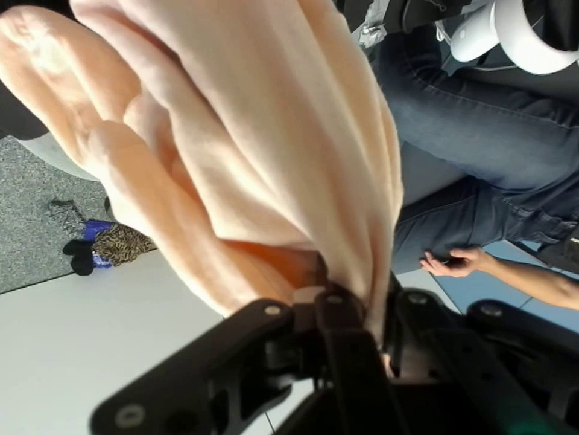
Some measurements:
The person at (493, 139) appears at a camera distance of 80.4 cm.
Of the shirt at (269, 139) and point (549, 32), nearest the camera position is the shirt at (269, 139).
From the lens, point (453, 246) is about 104.0 cm away.
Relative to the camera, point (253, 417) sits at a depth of 11.3 cm.
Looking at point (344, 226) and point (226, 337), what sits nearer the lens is point (226, 337).
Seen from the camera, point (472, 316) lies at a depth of 12.3 cm.
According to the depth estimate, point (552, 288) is 107.6 cm from the camera.
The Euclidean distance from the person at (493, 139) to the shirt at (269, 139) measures 77.2 cm.
